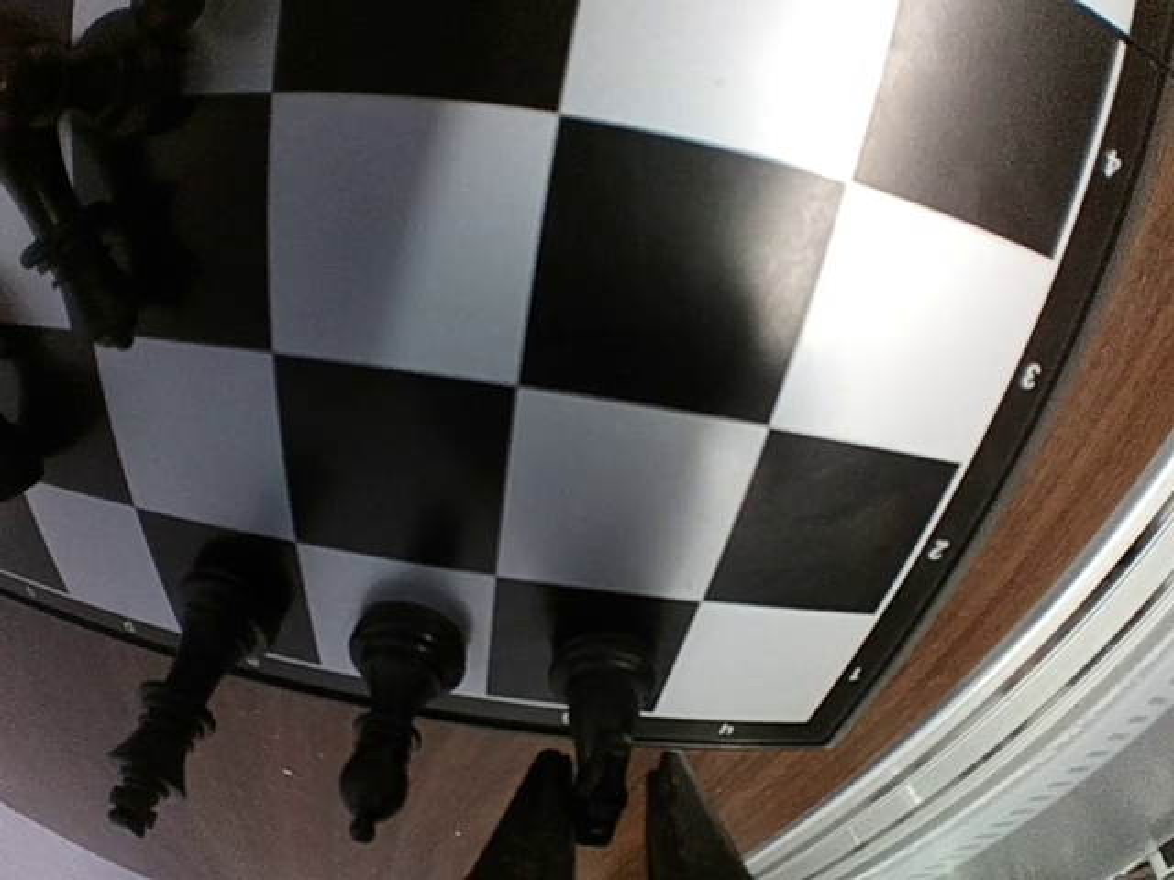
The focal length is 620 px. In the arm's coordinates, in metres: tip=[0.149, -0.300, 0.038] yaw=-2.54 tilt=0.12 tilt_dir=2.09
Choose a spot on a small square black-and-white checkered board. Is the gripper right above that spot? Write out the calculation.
Small square black-and-white checkered board: at (589, 312)
Going straight down, the gripper lands at: (611, 701)
Offset right in the image ≈ -0.003 m
Offset up in the image ≈ 0.072 m
Image right, in the arm's axes = (cos(yaw), sin(yaw)) = (cos(-2.54), sin(-2.54)) = (-0.824, -0.566)
Image up, in the arm's axes = (-sin(yaw), cos(yaw)) = (0.566, -0.824)
Move = offset right * image right + offset up * image up = -0.003 * (-0.824, -0.566) + 0.072 * (0.566, -0.824) = (0.043, -0.058) m
Target = tip + move = (0.149, -0.300) + (0.043, -0.058) = (0.192, -0.358) m
Distance to move = sqrt(0.043^2 + (-0.058)^2) = 0.072 m
Lined up (within 0.02 m)? 0.072 >= 0.02, so no
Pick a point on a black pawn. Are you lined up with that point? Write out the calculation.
Black pawn: at (406, 646)
Going straight down, the gripper lands at: (611, 701)
Offset right in the image ≈ -0.031 m
Offset up in the image ≈ 0.024 m
Image right, in the arm's axes = (cos(yaw), sin(yaw)) = (cos(-2.54), sin(-2.54)) = (-0.824, -0.566)
Image up, in the arm's axes = (-sin(yaw), cos(yaw)) = (0.566, -0.824)
Move = offset right * image right + offset up * image up = -0.031 * (-0.824, -0.566) + 0.024 * (0.566, -0.824) = (0.039, -0.002) m
Target = tip + move = (0.149, -0.300) + (0.039, -0.002) = (0.188, -0.302) m
Distance to move = sqrt(0.039^2 + (-0.002)^2) = 0.039 m
Lined up (within 0.02 m)? 0.039 >= 0.02, so no
